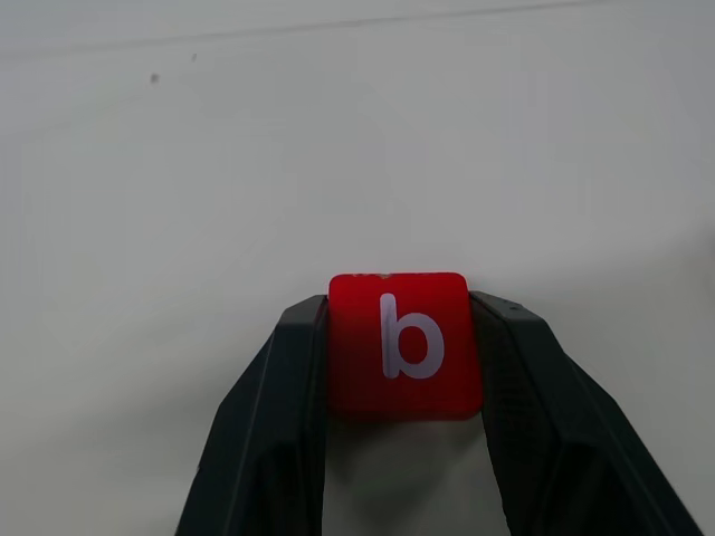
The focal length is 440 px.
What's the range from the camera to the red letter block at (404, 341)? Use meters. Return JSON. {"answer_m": 0.089}
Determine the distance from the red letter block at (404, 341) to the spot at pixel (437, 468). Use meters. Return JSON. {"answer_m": 0.030}
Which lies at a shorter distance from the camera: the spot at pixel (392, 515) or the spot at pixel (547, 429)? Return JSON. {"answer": "spot at pixel (547, 429)"}
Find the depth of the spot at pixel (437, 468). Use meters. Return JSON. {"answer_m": 0.094}
